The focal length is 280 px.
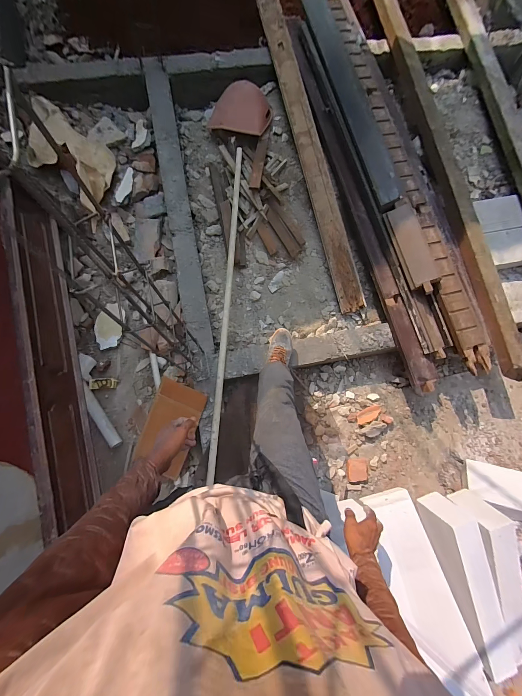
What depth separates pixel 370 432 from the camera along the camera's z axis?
60.96 inches

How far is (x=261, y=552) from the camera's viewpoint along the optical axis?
29.1cm

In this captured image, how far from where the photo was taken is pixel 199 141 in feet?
6.04

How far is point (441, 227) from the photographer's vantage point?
61.71 inches

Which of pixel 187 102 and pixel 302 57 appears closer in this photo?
pixel 302 57

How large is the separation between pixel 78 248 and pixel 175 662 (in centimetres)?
175.6

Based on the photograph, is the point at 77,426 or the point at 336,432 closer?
the point at 77,426

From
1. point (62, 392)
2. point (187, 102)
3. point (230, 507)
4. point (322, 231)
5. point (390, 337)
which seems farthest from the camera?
point (187, 102)

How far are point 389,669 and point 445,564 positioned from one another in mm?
1329

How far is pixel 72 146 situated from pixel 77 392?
54.18 inches

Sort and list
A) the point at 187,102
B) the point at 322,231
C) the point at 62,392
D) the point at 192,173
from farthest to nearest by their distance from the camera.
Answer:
the point at 187,102 > the point at 192,173 > the point at 322,231 > the point at 62,392

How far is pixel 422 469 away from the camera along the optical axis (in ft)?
5.18

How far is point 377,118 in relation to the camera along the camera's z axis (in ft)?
5.08

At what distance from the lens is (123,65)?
1845mm

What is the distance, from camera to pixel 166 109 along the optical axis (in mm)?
1765

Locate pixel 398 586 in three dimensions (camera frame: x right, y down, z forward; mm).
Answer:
(566, 984, 1160)

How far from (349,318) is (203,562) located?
151.9 cm

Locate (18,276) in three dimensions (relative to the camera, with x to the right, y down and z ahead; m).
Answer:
(-0.886, -0.263, 1.031)

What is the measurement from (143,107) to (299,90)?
1121 millimetres

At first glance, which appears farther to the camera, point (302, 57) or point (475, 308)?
point (302, 57)

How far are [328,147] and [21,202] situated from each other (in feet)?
5.17

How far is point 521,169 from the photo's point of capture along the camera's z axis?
1669mm

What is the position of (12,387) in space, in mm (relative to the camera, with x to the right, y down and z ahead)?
(-1020, 164, 1157)
